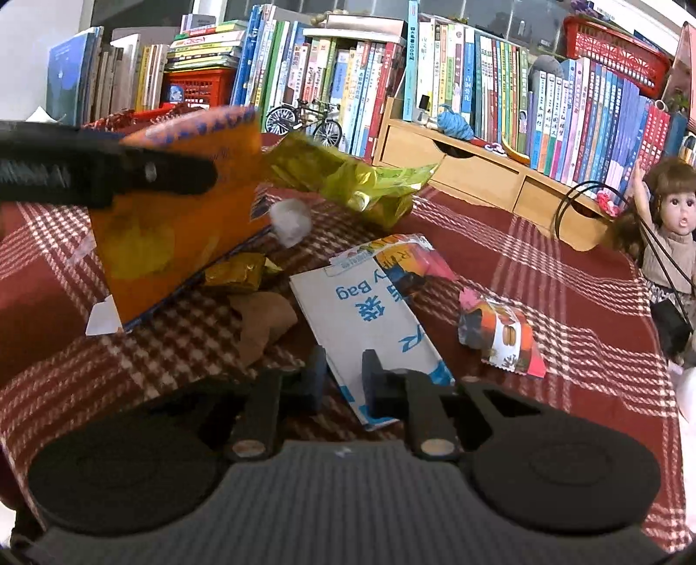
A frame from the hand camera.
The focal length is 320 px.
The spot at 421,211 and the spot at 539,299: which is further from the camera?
The spot at 421,211
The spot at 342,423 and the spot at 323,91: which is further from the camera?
The spot at 323,91
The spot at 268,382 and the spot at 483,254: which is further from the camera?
The spot at 483,254
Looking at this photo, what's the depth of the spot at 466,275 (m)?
0.281 m
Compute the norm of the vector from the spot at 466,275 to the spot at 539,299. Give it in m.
0.080 m
